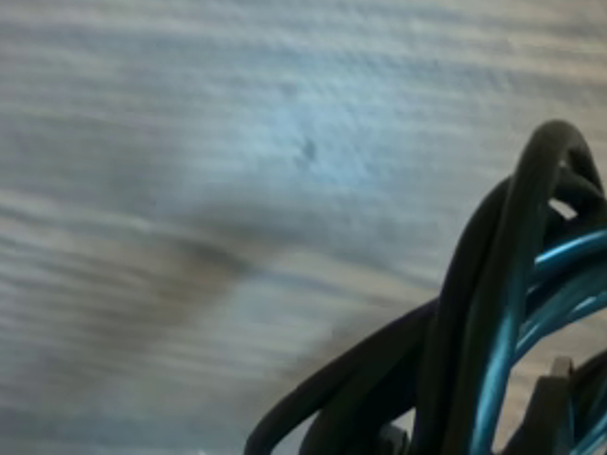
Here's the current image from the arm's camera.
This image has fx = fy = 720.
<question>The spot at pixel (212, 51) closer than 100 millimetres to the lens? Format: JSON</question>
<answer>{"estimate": false}</answer>
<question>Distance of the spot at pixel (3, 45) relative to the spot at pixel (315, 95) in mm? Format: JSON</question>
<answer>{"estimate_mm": 107}</answer>
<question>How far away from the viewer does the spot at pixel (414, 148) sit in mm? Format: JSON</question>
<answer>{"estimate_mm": 289}</answer>
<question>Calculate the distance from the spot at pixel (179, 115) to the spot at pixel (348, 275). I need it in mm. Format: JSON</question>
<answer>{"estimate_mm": 88}</answer>
